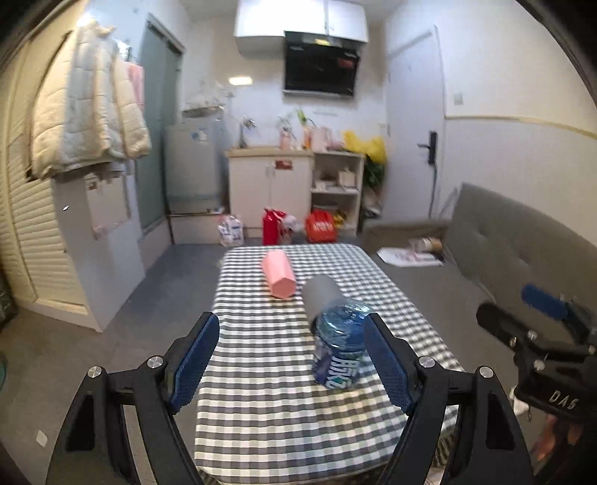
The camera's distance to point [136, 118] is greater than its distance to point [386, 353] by 0.66 meters.
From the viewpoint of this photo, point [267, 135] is 2.04 meters away.
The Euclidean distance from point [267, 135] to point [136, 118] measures 1.49 meters.
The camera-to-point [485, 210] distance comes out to 0.81 meters.
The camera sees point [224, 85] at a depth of 1.77 meters.
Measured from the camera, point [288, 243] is 1.89 meters away.
